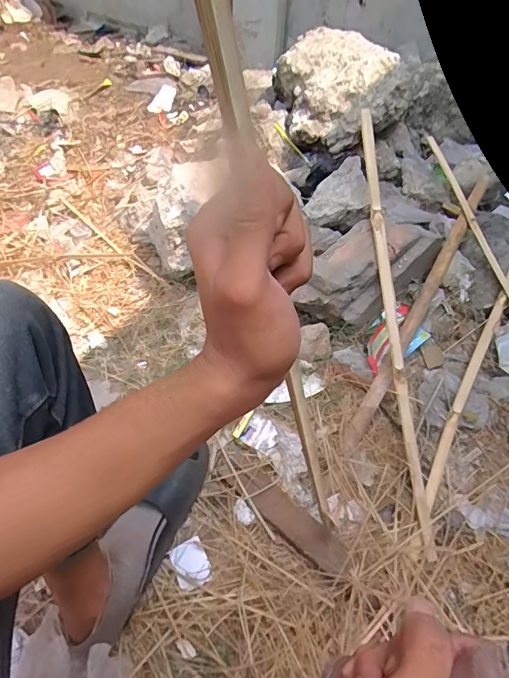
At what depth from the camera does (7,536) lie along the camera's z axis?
9.72 inches

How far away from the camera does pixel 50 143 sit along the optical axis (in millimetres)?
1278

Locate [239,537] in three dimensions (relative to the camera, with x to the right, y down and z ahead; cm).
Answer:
(-2.5, 32.8, 71.9)

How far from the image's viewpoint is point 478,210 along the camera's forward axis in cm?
108.9

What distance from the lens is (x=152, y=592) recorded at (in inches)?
26.21

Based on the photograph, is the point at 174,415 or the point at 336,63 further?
the point at 336,63

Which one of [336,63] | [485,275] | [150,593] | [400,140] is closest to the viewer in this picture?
[150,593]

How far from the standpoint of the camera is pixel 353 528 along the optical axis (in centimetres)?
72.4

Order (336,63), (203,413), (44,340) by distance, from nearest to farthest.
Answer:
(203,413)
(44,340)
(336,63)

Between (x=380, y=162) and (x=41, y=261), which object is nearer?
(x=41, y=261)

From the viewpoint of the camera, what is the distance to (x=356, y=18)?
1.308 metres

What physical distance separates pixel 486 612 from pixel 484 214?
87.3cm

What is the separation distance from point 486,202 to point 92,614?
3.907 feet

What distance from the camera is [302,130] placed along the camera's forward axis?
3.688 ft

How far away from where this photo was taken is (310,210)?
1.024 meters

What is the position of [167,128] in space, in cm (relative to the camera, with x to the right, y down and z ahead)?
(-27.4, -66.0, 137.1)

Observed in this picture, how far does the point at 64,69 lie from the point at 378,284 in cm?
140.2

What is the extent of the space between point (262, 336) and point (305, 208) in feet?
2.913

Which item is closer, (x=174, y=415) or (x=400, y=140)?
(x=174, y=415)

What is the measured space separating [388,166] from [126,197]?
0.703 meters

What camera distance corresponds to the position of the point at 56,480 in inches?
9.74

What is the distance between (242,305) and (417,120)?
1372 millimetres

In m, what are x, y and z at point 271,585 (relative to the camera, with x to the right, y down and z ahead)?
(0.026, 0.376, 0.665)
